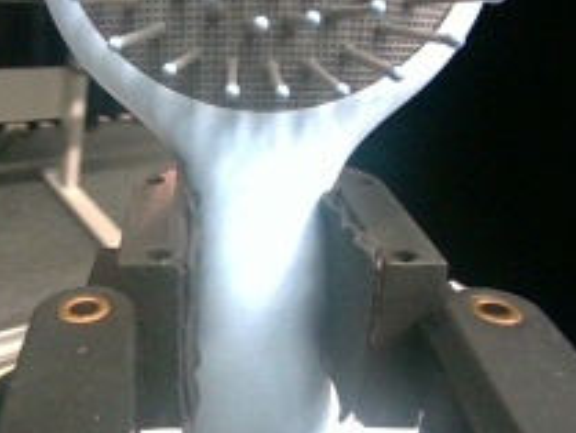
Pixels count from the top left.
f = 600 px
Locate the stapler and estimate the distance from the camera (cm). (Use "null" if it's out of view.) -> null
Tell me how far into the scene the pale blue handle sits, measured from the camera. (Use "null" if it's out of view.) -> 9.2 cm
